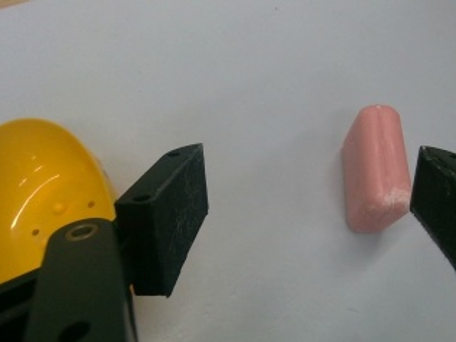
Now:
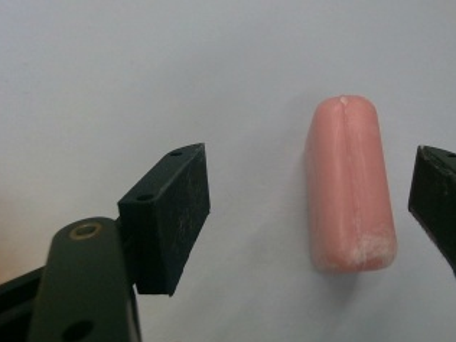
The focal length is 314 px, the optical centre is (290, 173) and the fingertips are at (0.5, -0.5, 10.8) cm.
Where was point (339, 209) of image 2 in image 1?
[372, 188]
